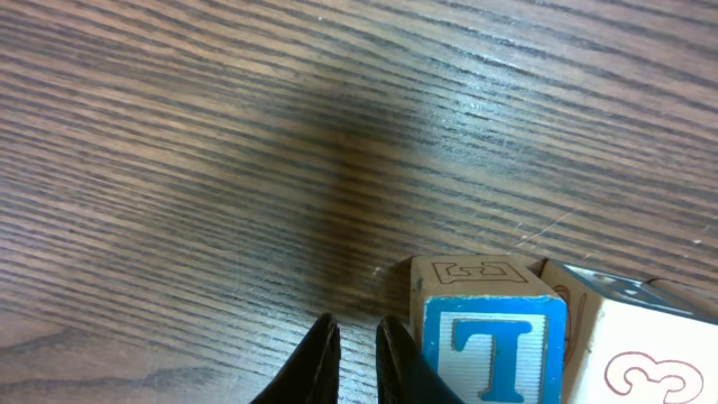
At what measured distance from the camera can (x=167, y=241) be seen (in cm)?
11.0

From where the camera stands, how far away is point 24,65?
0.345ft

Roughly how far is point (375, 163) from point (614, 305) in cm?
6.5

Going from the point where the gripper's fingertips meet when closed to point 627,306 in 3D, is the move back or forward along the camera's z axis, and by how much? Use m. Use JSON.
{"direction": "back", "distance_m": 0.018}

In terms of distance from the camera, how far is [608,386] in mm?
78

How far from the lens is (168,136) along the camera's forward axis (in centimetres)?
10.6

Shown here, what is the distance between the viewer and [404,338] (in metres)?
0.077

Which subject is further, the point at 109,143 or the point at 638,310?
the point at 109,143

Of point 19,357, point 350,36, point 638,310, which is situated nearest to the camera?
point 638,310

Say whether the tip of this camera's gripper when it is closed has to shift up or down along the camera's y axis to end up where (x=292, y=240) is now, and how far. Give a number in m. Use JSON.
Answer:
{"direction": "up", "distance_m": 0.023}

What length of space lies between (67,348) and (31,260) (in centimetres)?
3.1

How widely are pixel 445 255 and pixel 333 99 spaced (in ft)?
0.180

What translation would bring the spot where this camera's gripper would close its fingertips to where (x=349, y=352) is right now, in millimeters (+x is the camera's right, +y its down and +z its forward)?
(-2, 12, 18)

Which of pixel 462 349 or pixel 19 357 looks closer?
pixel 462 349

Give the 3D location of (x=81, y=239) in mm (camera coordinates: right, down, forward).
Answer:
(-85, 12, 112)

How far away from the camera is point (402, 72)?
0.327ft

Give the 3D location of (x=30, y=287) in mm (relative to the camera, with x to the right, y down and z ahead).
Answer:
(-104, 28, 116)

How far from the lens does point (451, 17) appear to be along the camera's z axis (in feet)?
0.318

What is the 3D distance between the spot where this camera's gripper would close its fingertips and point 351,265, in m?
0.021

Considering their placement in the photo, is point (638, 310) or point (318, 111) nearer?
point (638, 310)

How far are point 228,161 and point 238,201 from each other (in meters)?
0.012

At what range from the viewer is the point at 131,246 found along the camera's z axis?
4.39 inches

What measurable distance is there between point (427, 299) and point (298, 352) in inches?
1.15

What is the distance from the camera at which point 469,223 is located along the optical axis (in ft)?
0.343

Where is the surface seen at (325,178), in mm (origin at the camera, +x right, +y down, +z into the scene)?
(-9, -6, 105)

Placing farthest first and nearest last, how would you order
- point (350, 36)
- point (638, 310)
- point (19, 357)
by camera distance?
point (19, 357), point (350, 36), point (638, 310)

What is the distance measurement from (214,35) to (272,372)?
102 mm
